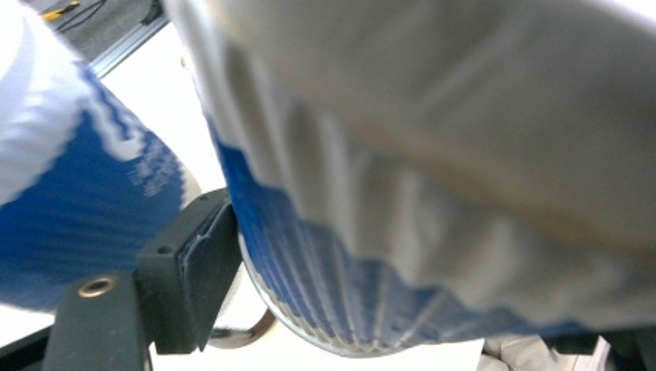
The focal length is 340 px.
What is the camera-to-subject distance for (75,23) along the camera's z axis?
4.551 feet

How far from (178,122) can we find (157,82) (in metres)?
0.081

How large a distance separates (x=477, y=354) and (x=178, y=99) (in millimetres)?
495

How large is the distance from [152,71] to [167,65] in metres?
0.024

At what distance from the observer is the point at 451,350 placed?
362 mm

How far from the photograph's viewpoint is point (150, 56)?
501 mm

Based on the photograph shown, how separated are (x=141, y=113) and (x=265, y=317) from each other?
1.058ft

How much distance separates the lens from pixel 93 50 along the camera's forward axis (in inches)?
52.63

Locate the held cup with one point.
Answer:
(401, 232)

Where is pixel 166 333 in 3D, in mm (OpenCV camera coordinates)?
(-33, 30, 67)

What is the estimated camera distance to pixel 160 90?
1.565 feet

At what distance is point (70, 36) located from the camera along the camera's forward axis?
1355 mm

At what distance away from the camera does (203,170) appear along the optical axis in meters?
0.432

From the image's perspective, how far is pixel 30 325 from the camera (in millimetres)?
342

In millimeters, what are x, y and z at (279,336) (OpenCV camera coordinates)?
(-52, 160, 355)
